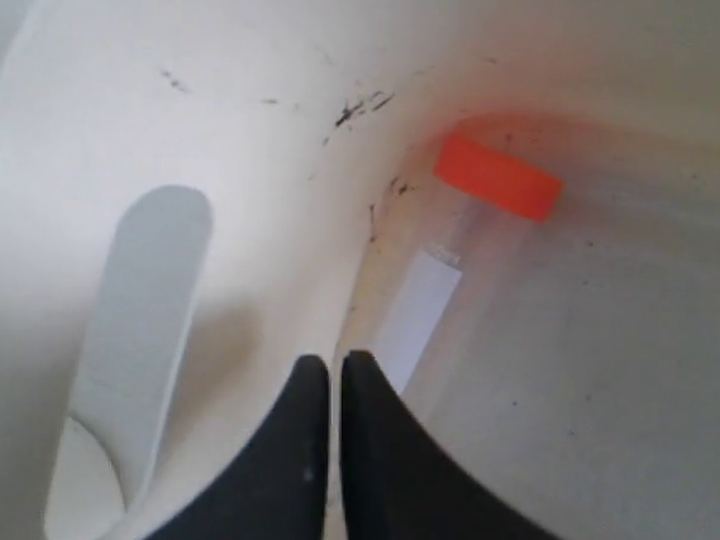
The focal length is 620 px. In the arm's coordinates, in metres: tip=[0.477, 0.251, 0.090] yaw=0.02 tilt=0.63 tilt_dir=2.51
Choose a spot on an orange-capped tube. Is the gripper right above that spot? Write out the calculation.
Orange-capped tube: at (496, 176)
Spot straight below the gripper: (468, 339)
Gap right in the image ≈ 0.013 m
Gap up in the image ≈ 0.050 m
Image right, in the arm's axes = (cos(yaw), sin(yaw)) = (cos(0.02), sin(0.02)) = (1.000, 0.020)
Image up, in the arm's axes = (-sin(yaw), cos(yaw)) = (-0.020, 1.000)
Move = gap right * image right + gap up * image up = 0.013 * (1.000, 0.020) + 0.050 * (-0.020, 1.000) = (0.012, 0.050) m
Target = tip + move = (0.477, 0.251) + (0.012, 0.050) = (0.489, 0.301) m
Distance to move = sqrt(0.012^2 + 0.050^2) = 0.051 m
Lined up (within 0.02 m)? 0.051 >= 0.02, so no
